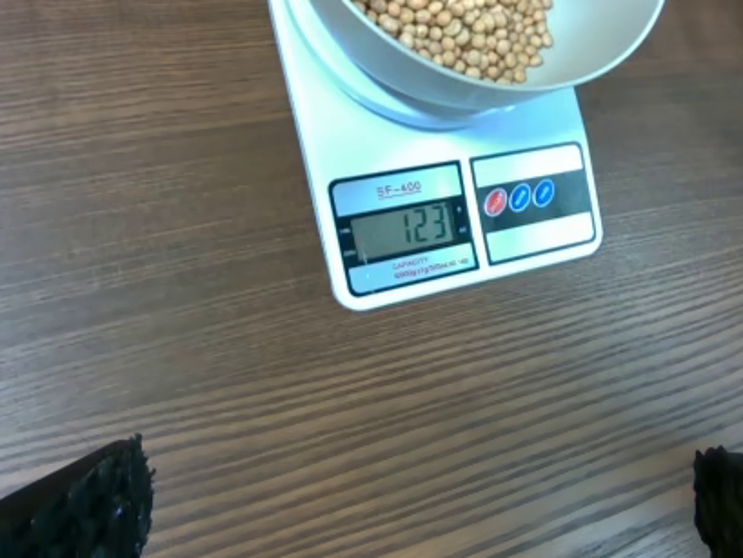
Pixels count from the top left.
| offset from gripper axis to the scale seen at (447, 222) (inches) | right 0.2; down 1.4 |
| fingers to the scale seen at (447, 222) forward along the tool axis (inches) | 8.0 |
